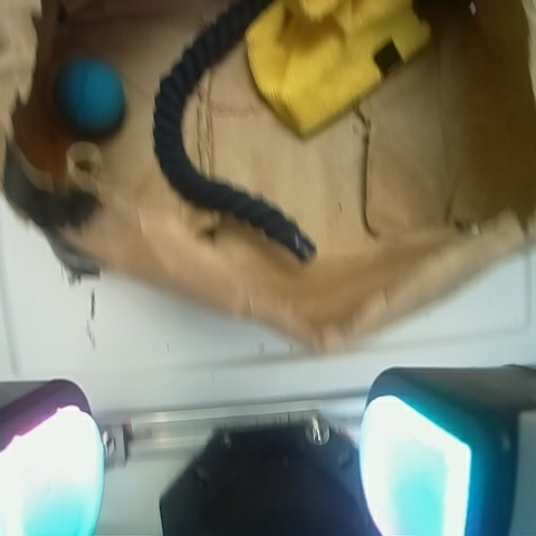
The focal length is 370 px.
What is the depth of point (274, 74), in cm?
22.1
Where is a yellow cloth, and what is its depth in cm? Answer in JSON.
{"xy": [313, 49], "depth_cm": 20.4}
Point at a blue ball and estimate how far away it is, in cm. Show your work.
Position in the image: (89, 94)
Opposite edges: (55, 97), (124, 97)
Span in the image = 124 - 55 = 69 px
Physical span ~ 4.0 cm
Depth = focal length * physical span / span in the image = 370 * 4.0 / 69 = 21.4 cm
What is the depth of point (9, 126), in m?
0.12
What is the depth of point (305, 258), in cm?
19.2
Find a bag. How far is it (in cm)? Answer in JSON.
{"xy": [481, 97], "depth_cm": 20.3}
